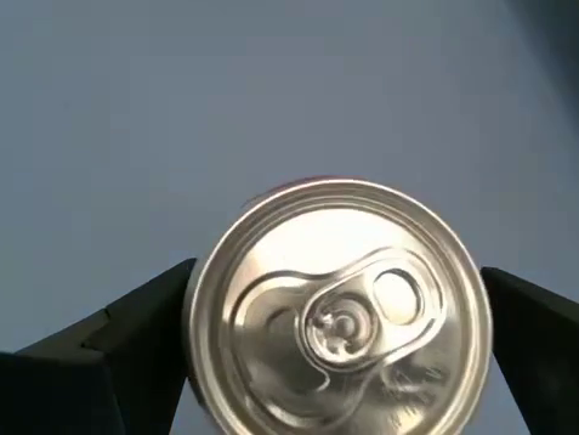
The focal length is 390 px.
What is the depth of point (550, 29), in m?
0.225
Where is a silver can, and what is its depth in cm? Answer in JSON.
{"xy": [338, 315], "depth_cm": 7.0}
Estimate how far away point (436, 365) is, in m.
0.070
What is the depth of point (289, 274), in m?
0.072
